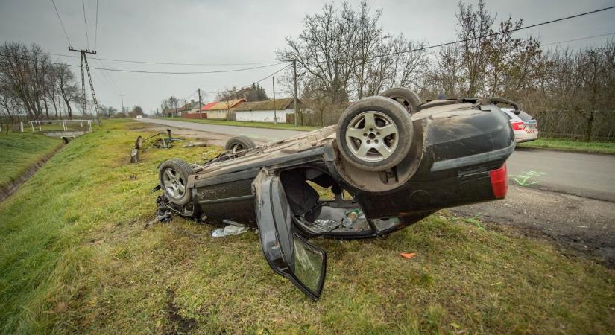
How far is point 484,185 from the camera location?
2.08 metres

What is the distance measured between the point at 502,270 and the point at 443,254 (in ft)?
1.59

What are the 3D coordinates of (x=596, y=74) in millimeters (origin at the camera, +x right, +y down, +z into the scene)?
(13559, -4386, 12438)

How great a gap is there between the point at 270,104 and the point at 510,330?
46.7 metres

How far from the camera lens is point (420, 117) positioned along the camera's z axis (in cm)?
231

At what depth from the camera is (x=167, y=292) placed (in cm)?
239

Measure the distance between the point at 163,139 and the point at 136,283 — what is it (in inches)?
419

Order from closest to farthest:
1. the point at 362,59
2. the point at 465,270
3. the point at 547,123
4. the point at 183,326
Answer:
the point at 183,326 → the point at 465,270 → the point at 547,123 → the point at 362,59

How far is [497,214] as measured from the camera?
3.66 meters

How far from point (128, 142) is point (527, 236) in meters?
15.8

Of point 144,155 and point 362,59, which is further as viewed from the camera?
point 362,59

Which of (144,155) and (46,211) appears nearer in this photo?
(46,211)

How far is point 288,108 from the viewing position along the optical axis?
4375 cm

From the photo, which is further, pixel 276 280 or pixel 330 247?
pixel 330 247

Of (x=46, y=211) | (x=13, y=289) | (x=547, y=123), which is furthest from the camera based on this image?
(x=547, y=123)

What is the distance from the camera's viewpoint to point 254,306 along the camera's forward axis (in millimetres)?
2170

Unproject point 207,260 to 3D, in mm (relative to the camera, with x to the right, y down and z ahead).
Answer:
(-1068, 992, 2836)

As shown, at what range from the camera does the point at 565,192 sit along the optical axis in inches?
173

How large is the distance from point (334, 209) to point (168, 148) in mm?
9533

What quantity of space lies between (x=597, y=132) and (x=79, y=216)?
18.3m

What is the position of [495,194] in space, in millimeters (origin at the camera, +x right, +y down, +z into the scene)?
(1491, 216, 2105)

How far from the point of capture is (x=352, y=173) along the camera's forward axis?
7.95ft

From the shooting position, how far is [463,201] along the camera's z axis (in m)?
2.18
